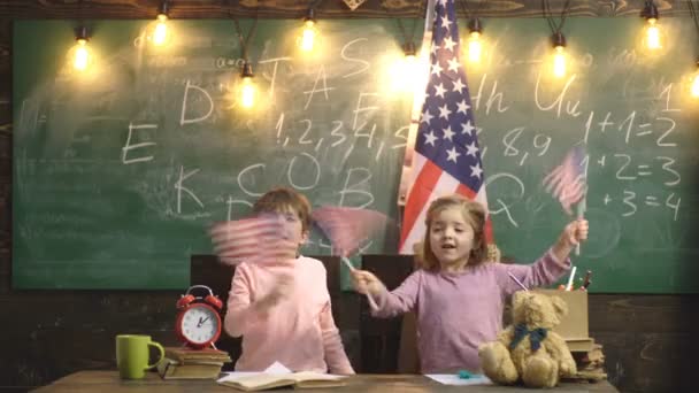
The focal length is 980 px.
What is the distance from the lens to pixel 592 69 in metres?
4.44

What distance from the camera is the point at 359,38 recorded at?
448 centimetres

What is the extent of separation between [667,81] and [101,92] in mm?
2586

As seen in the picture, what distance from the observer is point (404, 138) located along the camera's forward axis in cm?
445

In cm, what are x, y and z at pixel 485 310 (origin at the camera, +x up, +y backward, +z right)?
(-38, -323, 45)

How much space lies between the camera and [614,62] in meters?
4.44

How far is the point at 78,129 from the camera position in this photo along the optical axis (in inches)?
179

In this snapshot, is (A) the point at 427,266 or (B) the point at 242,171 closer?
(A) the point at 427,266

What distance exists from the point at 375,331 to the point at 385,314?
650mm

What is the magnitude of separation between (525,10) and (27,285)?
2614mm

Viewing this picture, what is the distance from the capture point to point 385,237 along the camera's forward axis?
4406 mm

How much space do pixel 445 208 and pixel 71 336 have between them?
214 cm

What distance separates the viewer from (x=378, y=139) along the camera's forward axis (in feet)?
14.6

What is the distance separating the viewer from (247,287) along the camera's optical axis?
3322 mm

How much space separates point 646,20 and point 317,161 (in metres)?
1.61

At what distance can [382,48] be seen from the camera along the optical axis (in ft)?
14.7

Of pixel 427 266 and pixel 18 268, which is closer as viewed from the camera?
pixel 427 266

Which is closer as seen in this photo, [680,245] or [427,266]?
[427,266]

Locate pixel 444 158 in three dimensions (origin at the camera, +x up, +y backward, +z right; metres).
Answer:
(0.17, -4.31, 0.42)

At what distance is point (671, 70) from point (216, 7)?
6.88 ft

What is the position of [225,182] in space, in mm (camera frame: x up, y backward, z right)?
(66, -4488, -567)
